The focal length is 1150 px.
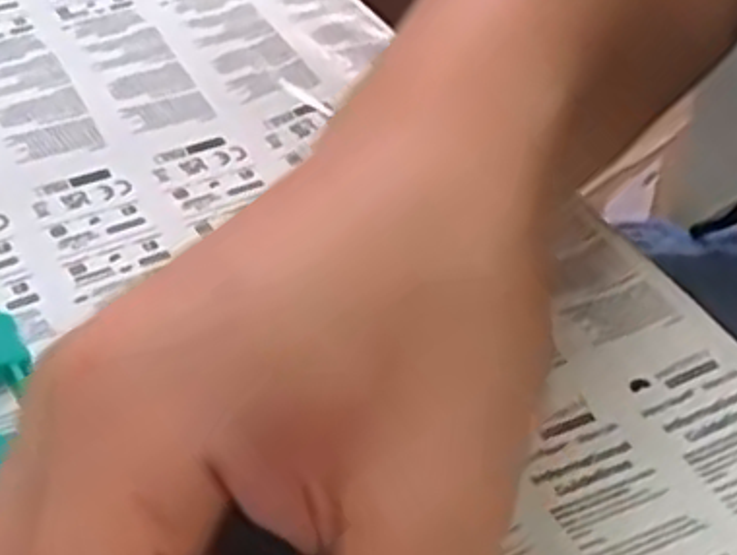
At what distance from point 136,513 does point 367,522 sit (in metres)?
0.04

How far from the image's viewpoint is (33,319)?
0.911 ft

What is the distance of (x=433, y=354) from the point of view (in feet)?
0.57

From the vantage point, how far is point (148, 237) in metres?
0.30

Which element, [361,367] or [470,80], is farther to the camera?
[470,80]

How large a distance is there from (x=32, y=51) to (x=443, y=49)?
18.6cm

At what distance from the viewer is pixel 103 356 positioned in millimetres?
162

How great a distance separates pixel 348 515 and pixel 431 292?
0.04 metres

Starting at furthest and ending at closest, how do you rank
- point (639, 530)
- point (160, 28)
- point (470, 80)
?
1. point (160, 28)
2. point (639, 530)
3. point (470, 80)

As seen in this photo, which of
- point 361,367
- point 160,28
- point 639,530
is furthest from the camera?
point 160,28

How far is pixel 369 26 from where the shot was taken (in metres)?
0.39

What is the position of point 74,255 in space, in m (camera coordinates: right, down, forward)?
(-0.077, -0.006, 0.297)

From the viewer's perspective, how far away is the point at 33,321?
0.28 metres

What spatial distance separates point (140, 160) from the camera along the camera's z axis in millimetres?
329

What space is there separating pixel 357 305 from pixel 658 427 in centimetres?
11.7

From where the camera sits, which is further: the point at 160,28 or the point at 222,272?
the point at 160,28

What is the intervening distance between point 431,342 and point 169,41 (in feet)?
0.76

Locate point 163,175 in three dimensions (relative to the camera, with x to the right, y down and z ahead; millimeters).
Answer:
(-58, -29, 324)

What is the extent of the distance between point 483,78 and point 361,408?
78 mm

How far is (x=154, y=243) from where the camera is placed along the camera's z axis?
30.0cm

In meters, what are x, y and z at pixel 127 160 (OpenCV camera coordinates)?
(-0.070, -0.034, 0.328)

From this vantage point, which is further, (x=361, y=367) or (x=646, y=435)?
(x=646, y=435)

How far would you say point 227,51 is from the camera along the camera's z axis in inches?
14.64
